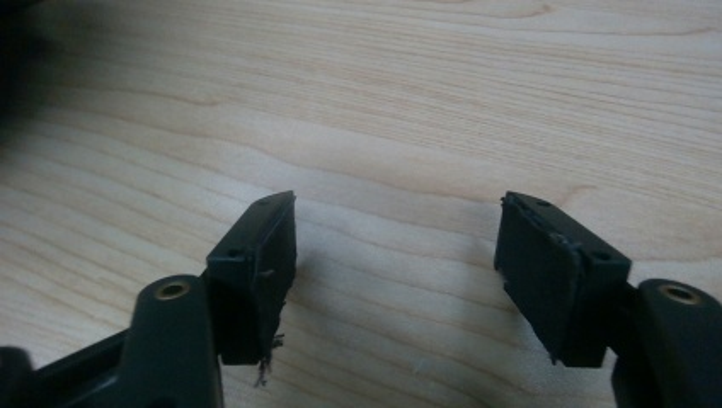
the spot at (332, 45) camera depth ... 18.2 cm
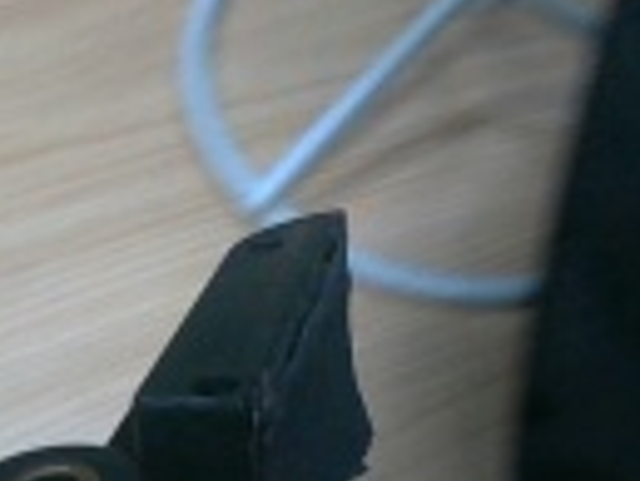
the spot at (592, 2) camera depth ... 29.0 cm
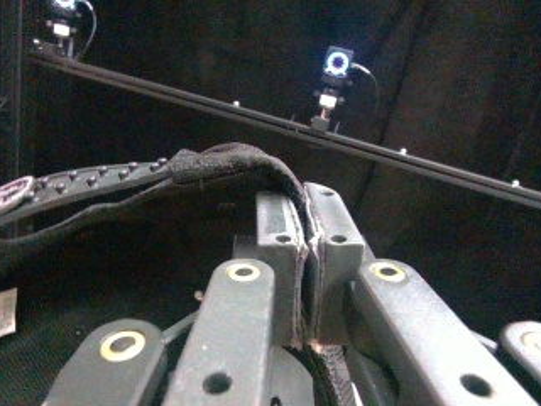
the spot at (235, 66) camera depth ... 114.6 cm
